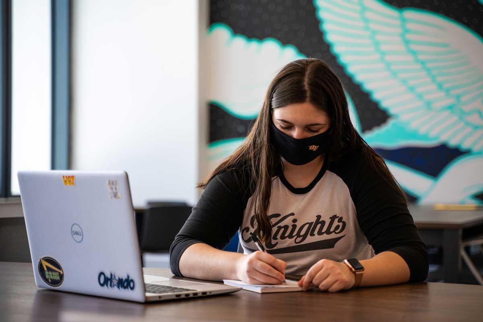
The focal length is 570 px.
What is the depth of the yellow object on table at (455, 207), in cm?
406.6
